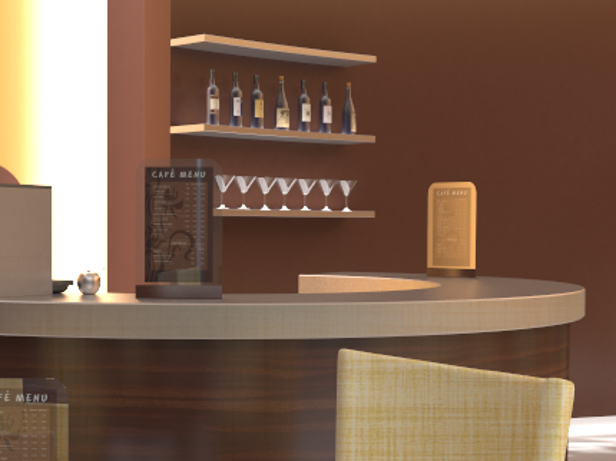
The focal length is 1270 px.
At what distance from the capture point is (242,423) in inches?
141

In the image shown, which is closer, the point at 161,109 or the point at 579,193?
the point at 161,109

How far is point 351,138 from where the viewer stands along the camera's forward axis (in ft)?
23.3

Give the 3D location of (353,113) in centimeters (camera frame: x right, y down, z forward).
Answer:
(25, -65, 721)

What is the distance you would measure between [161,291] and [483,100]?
4601mm

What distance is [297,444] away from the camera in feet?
11.8

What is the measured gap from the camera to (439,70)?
25.6 ft

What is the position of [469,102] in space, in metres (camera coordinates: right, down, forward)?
(0.98, -0.78, 7.92)

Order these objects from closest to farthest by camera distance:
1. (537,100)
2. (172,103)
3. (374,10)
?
(172,103), (374,10), (537,100)

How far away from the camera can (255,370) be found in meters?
3.58

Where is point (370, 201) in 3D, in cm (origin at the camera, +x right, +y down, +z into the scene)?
(36, -17, 751)

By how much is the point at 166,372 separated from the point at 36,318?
0.40 m

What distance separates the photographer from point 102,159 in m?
7.18

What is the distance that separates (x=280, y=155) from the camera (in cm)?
707

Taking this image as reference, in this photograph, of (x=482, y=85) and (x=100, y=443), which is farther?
(x=482, y=85)

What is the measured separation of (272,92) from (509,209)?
6.21 ft

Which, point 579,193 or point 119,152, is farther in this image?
point 579,193

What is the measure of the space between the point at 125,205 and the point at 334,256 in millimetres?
1340

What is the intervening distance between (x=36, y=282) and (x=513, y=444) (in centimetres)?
167

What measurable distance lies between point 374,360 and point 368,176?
4483mm

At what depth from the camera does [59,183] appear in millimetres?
6889

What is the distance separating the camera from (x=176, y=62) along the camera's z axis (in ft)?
21.4

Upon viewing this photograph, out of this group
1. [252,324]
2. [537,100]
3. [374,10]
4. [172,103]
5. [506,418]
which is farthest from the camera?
[537,100]
